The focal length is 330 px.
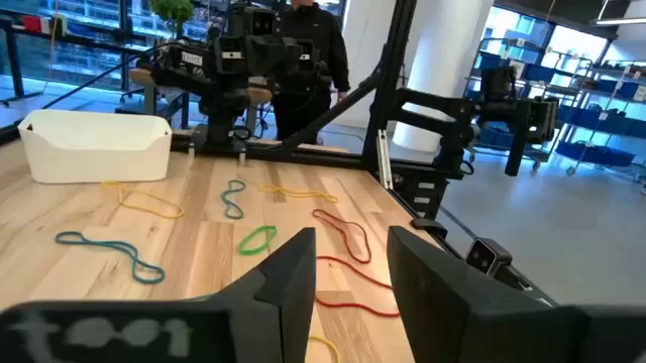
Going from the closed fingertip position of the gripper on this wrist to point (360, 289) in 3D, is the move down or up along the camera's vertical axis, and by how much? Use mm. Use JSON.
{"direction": "down", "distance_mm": 105}

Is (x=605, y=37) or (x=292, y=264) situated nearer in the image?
(x=292, y=264)

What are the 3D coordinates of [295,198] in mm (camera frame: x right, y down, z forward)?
(-53, 25, 591)

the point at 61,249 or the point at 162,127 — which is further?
the point at 162,127

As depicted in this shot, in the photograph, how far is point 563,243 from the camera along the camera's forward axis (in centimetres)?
275.9

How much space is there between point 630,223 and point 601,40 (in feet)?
8.836

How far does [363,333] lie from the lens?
0.322 meters

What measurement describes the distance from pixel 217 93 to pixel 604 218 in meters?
4.384

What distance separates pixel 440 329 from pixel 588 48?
6.157 m

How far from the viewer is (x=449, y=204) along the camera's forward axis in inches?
123.65

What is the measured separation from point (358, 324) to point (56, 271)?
308mm

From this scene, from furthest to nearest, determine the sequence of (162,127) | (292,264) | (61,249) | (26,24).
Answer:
(26,24)
(162,127)
(61,249)
(292,264)

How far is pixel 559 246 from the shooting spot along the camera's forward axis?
105.62 inches

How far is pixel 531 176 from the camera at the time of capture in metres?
4.668

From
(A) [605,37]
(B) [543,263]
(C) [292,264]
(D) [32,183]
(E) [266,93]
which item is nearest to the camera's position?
(C) [292,264]

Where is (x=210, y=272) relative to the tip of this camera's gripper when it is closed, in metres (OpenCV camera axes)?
(-0.138, 0.079, 0.254)

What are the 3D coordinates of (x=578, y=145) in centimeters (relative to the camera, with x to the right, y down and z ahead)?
(377.0, -57.7, 480.4)

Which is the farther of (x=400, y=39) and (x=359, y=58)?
(x=359, y=58)

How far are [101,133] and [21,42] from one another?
461.5cm

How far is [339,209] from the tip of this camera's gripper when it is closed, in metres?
0.470

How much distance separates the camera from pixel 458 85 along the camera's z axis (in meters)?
4.236

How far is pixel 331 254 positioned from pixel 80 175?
397 mm

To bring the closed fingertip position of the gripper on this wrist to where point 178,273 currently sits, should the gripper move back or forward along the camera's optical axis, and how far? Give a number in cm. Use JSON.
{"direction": "forward", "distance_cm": 24.3}

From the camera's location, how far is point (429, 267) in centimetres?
7.6

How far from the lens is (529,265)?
2.309m

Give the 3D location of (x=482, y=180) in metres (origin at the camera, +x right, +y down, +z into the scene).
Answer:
(1.974, -0.044, 4.070)

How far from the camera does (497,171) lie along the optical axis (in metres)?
4.564
